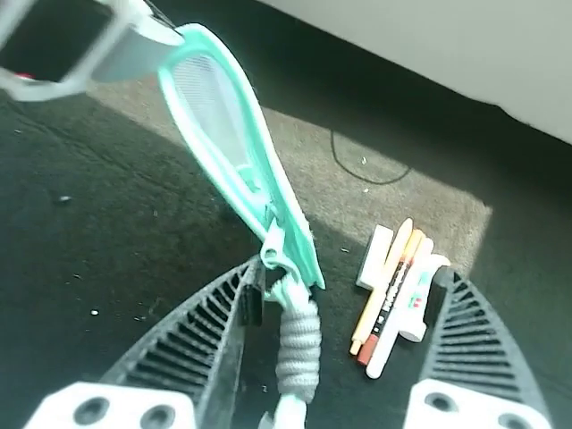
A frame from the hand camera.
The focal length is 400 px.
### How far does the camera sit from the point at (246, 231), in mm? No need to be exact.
Close to 387 mm.

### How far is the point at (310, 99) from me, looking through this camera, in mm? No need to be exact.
Maybe 472 mm.

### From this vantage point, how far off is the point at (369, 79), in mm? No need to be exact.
Around 497 mm.

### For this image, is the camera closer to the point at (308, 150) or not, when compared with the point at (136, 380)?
no

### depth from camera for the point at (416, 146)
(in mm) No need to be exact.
Close to 461 mm.

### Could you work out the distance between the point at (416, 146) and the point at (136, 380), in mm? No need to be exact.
I'd say 433 mm.

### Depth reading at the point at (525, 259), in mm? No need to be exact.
The depth is 410 mm.

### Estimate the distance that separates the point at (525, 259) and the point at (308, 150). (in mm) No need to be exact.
Approximately 245 mm.

